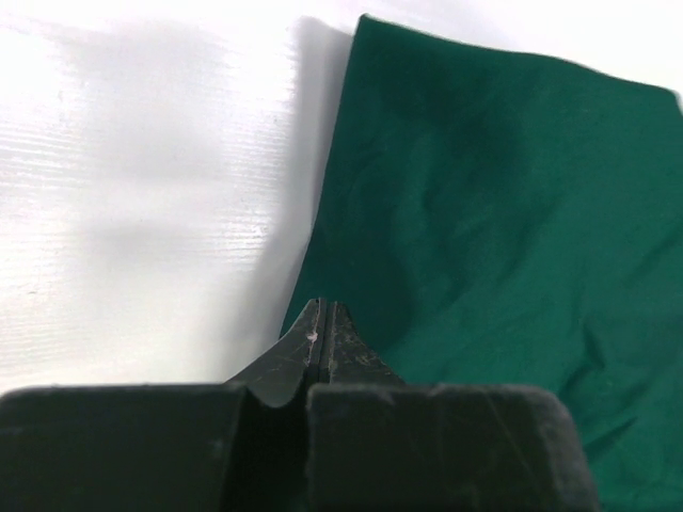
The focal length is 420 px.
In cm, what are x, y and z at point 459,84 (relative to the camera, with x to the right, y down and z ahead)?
(5.8, -9.0, 21.0)

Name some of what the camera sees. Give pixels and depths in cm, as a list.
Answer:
- drape (491, 192): 23.0 cm

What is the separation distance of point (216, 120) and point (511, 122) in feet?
0.497

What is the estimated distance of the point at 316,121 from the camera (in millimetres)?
207

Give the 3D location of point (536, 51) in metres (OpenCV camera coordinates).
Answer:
(0.115, -0.126, 0.248)

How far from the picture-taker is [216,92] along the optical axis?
18.2 cm

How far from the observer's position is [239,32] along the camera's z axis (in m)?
0.176

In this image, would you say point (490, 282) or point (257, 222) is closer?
point (257, 222)

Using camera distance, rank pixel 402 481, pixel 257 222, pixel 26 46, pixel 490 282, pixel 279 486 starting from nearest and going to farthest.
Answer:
pixel 402 481 → pixel 279 486 → pixel 26 46 → pixel 257 222 → pixel 490 282

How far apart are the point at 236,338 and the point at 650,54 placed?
1.119 feet

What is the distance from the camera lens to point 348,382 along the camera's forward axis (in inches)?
3.03

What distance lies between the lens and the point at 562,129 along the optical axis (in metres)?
0.236

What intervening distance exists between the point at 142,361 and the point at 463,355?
180mm

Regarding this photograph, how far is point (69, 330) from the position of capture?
0.632 feet

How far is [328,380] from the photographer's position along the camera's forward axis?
79 millimetres

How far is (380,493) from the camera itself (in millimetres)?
28

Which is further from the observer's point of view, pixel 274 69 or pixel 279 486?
pixel 274 69

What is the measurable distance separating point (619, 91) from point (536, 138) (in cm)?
7.1
